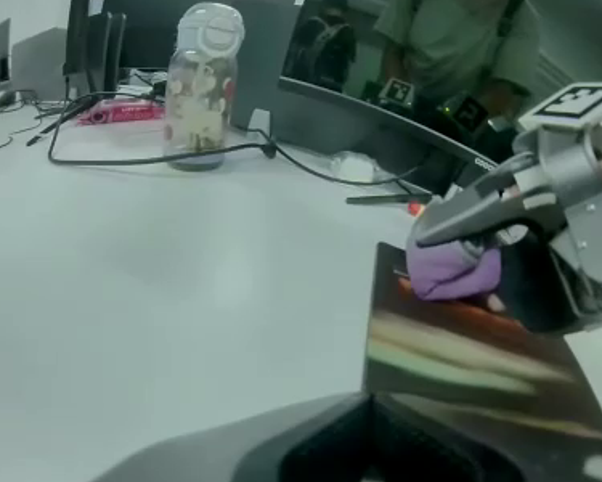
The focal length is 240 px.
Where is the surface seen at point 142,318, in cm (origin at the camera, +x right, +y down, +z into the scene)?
(-8.9, 3.9, 12.5)

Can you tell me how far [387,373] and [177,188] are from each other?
255 millimetres

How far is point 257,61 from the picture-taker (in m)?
0.41

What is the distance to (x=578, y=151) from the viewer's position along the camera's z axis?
0.07 metres

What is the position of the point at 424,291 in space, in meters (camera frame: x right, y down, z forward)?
(0.094, 0.038, 0.167)

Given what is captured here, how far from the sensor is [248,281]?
0.16 metres

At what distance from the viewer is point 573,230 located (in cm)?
6.9

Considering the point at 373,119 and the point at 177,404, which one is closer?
the point at 177,404

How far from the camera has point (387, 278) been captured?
0.18m

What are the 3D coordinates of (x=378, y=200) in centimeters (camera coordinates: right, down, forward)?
(10.2, -5.8, 31.7)

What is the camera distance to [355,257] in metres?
0.21

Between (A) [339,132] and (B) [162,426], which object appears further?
(A) [339,132]

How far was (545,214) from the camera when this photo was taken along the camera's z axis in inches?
3.83

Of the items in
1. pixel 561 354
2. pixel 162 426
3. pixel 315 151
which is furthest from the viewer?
pixel 315 151

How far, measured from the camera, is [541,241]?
0.381 ft

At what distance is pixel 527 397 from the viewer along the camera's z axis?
97 mm

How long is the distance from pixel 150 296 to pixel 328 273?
4.69 inches

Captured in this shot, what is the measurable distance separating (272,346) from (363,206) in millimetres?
233

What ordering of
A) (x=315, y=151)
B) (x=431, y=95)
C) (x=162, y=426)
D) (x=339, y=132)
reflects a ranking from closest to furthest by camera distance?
(x=162, y=426) < (x=431, y=95) < (x=339, y=132) < (x=315, y=151)

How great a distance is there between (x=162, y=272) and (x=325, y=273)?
0.11 meters

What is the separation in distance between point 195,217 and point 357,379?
0.18 m

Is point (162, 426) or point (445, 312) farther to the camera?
point (445, 312)

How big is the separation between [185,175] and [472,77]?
14.28 inches
